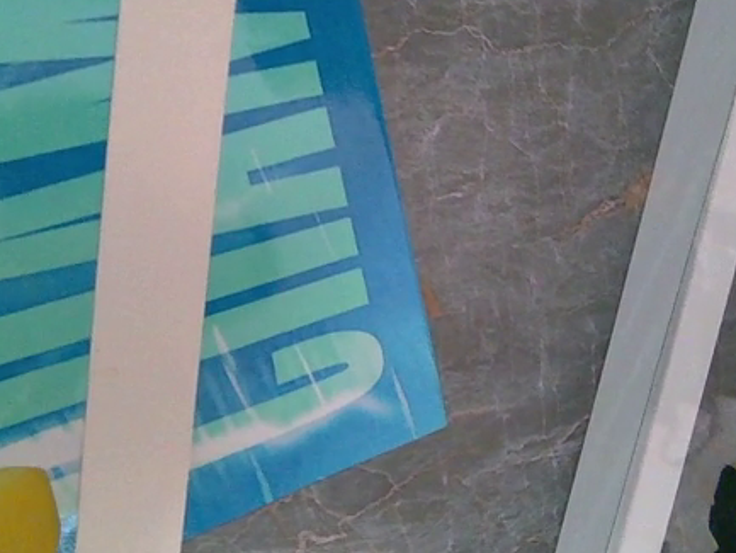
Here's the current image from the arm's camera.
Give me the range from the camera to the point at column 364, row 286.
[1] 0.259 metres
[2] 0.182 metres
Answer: 2
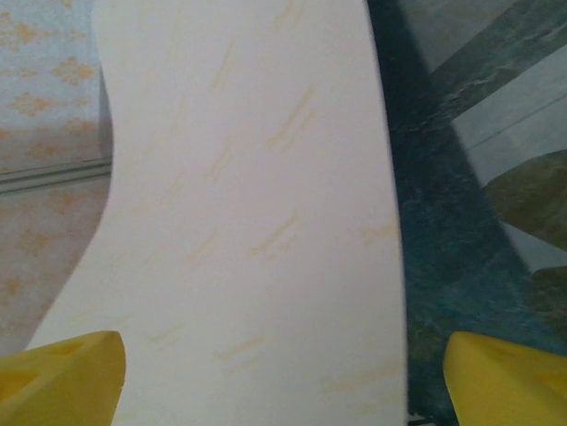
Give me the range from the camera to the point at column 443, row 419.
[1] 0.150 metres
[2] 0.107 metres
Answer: 1
